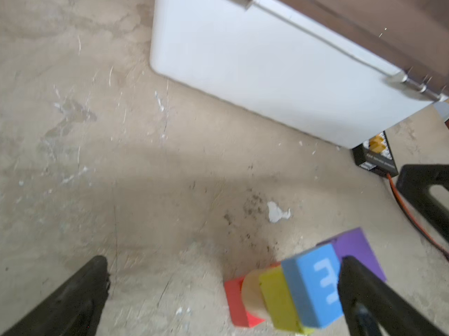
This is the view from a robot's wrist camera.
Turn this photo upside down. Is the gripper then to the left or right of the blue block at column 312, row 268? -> right
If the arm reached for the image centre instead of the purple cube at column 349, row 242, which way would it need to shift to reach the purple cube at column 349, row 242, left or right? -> right
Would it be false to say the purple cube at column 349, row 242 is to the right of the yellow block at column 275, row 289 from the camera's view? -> no
